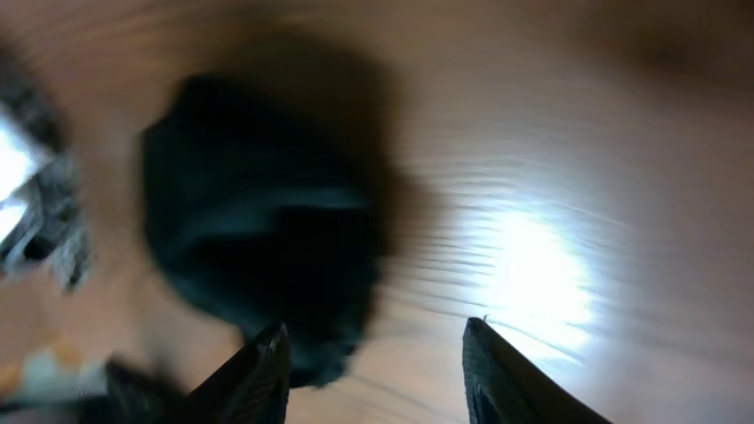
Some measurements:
1. From the jaws, how far left or right is the black garment at (252,166)?
A. 62 millimetres left B. 62 millimetres right
A
2. The black garment at (252,166): how far in front of the fingers, along the direction the hand points?
A. 113 millimetres B. 54 millimetres
A
